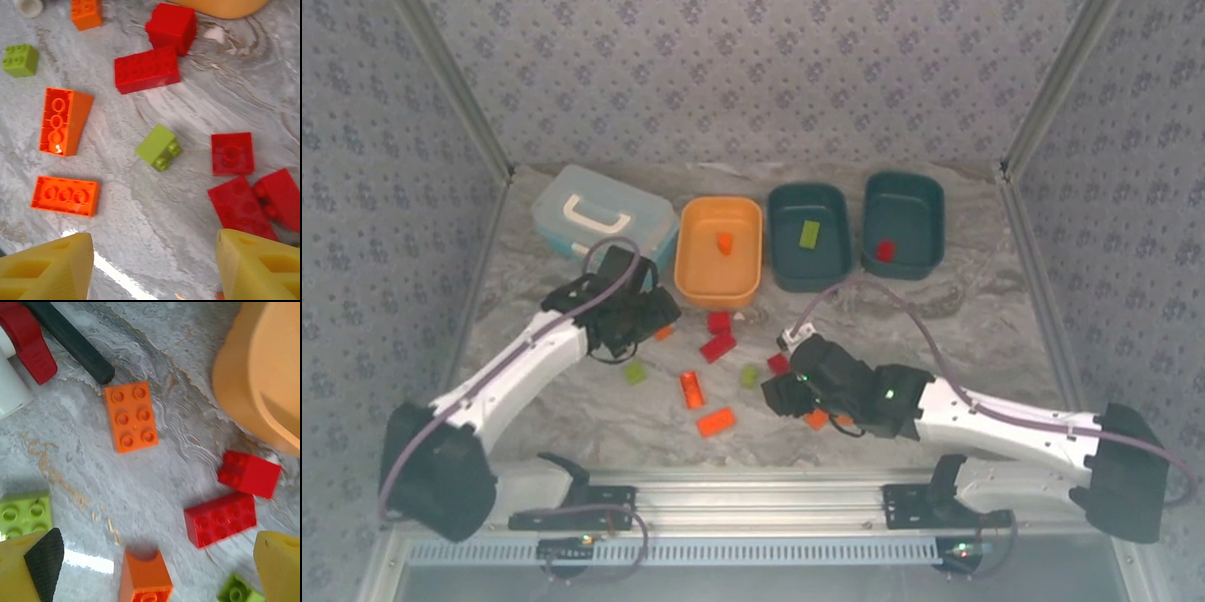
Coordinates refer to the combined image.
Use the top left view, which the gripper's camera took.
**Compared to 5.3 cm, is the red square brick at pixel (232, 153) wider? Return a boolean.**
false

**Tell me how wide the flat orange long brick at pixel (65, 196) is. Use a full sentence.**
The flat orange long brick at pixel (65, 196) measures 3.2 cm across.

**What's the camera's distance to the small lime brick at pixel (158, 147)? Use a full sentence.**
The distance from the camera to the small lime brick at pixel (158, 147) is 19.7 cm.

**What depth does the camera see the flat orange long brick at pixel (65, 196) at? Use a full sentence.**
From where the picture was taken, the flat orange long brick at pixel (65, 196) is about 23.0 cm away.

